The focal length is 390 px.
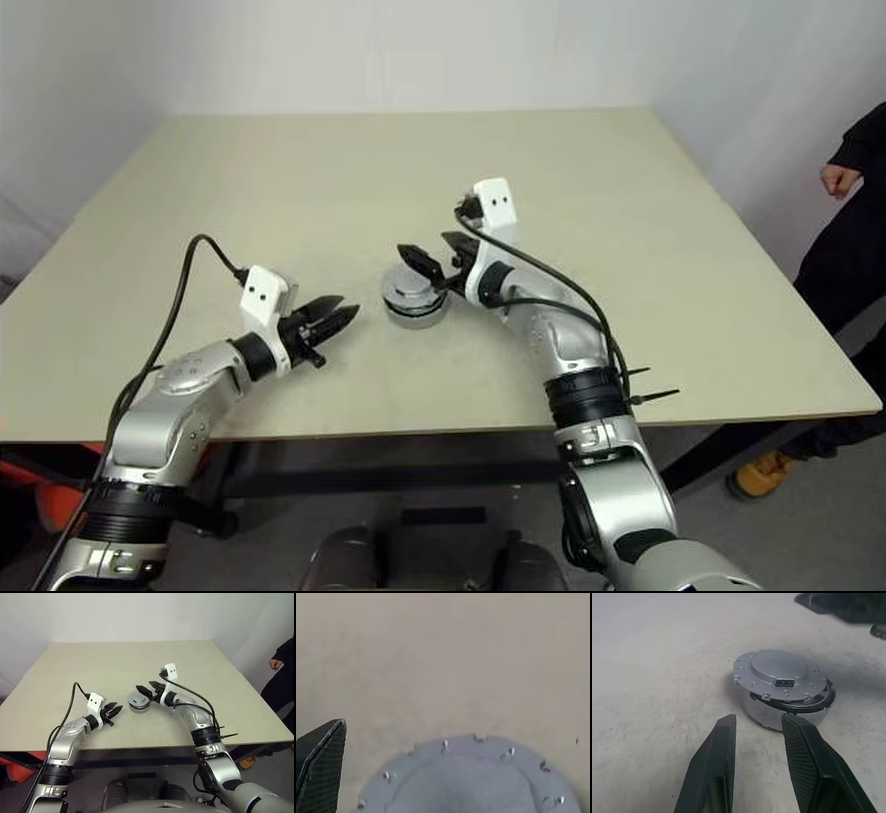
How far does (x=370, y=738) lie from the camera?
0.702ft

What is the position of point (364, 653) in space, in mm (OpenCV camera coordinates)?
(-56, -36, 279)

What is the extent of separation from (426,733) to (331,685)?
8.4 centimetres

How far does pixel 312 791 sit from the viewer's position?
0.251ft

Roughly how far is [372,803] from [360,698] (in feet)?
0.375

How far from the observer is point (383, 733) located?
21.5 centimetres

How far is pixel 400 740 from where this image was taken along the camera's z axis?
21.0 centimetres

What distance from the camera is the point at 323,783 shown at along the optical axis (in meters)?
0.083

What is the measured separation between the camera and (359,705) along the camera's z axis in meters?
0.238

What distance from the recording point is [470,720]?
0.692ft

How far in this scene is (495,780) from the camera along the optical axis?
0.435 feet

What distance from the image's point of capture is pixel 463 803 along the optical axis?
128 millimetres

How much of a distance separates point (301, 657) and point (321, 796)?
0.229m

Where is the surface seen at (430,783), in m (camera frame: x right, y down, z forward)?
(-0.005, 0.027, 0.136)

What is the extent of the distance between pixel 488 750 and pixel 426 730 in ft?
0.224

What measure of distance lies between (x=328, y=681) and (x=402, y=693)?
0.056 metres

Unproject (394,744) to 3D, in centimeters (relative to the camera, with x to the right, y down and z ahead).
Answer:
(-2.6, 2.1, 20.8)
